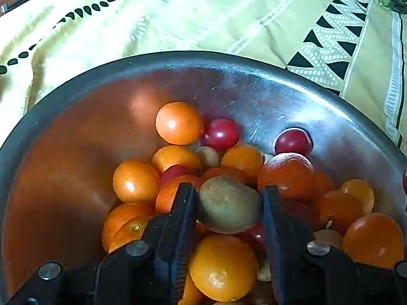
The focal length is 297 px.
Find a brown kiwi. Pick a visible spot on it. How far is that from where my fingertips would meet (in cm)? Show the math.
Where the fingertips would meet: at (231, 194), depth ≈ 13.1 cm
Brown kiwi: at (228, 204), depth ≈ 10.9 cm
Forward = object depth - fingertip depth = 10.9 - 13.1 = -2.2 cm
Right of the fingertips ≈ -0.1 cm
Down from the fingertips ≈ -0.2 cm
Total distance = √(forward² + right² + down²) = √((-2.2)² + (-0.1)² + (-0.2)²) = 2.2 cm
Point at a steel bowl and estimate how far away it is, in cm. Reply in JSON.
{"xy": [78, 134], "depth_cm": 17.9}
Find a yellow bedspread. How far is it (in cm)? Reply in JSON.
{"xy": [233, 4], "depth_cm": 48.0}
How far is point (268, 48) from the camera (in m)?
0.40
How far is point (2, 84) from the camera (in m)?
0.26
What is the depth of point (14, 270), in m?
0.10
